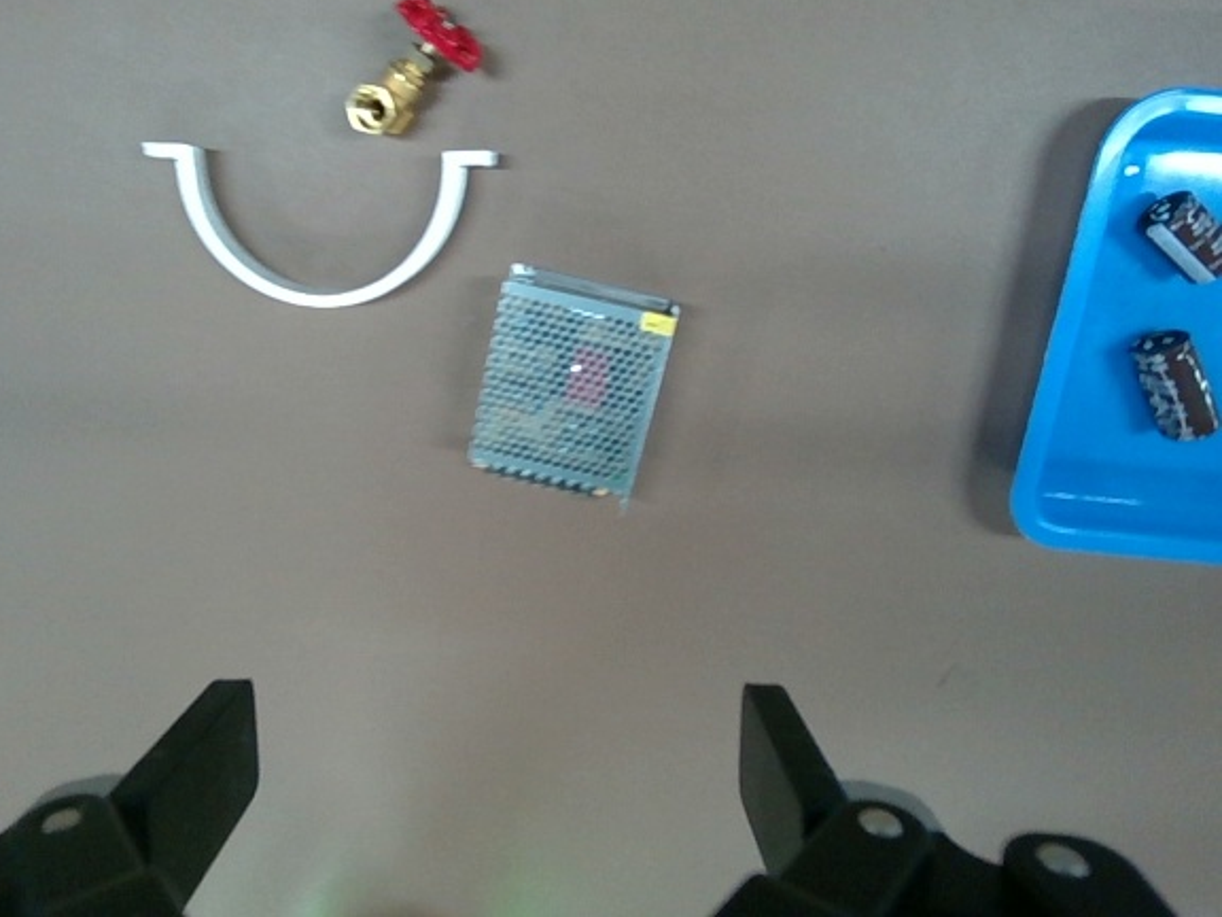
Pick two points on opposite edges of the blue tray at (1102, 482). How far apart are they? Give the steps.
Real size ≈ 25.1 cm
Opposite edges: (1116, 122), (1116, 552)
Apparent size = 552 - 122 = 430 px
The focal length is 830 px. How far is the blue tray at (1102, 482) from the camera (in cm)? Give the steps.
Distance = focal length * real size / apparent size = 830 * 25.1 / 430 = 48.4 cm
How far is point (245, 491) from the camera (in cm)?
54.8
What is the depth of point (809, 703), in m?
0.57
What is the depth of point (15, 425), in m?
0.54
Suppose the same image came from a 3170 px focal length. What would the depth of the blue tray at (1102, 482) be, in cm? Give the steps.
Distance = focal length * real size / apparent size = 3170 * 25.1 / 430 = 185.0 cm
